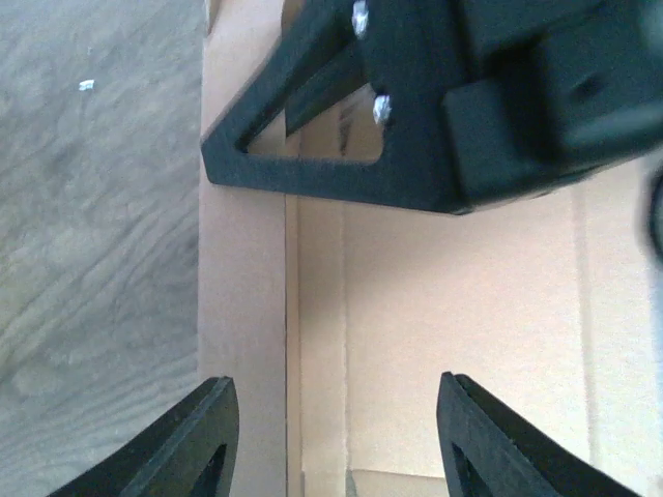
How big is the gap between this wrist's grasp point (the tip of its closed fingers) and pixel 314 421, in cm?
17.1

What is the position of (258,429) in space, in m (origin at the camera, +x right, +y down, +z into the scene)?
(-0.024, 0.054, 0.123)

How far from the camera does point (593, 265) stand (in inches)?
8.42

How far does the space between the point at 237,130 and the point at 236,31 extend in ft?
0.141

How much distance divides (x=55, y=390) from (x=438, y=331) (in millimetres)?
291

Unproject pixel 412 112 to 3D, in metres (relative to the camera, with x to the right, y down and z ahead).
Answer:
(0.016, -0.028, 0.082)

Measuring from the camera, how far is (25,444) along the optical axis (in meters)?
0.312

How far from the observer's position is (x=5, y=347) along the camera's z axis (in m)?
0.325

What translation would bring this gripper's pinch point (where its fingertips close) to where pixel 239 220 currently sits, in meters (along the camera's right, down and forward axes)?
(-0.030, -0.045, 0.030)

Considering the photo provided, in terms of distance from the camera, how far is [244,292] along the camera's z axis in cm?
12.2

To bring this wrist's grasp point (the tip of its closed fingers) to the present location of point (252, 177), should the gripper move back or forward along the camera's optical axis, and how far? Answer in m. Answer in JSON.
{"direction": "forward", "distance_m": 0.021}

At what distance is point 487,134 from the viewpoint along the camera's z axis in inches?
2.61

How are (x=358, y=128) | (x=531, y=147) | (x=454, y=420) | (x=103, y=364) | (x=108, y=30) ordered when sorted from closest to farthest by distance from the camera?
1. (x=531, y=147)
2. (x=454, y=420)
3. (x=358, y=128)
4. (x=103, y=364)
5. (x=108, y=30)

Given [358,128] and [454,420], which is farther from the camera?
[358,128]

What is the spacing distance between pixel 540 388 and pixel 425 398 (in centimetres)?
6.2

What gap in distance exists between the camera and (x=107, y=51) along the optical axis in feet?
1.045

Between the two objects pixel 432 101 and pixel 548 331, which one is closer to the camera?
pixel 432 101

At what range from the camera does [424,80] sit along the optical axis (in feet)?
0.260

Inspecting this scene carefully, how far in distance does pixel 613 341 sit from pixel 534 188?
18.9 cm

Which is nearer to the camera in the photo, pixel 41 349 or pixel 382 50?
pixel 382 50

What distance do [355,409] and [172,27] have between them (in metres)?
0.303

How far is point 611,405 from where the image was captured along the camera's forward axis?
0.207 meters

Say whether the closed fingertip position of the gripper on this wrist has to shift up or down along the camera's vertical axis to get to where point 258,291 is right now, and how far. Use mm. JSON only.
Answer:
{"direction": "up", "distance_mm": 23}

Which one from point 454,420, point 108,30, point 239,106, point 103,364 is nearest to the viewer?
point 454,420

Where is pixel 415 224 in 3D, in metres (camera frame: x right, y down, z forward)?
(0.048, -0.017, 0.242)

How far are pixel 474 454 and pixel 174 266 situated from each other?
0.256 meters

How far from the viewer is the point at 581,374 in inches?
8.35
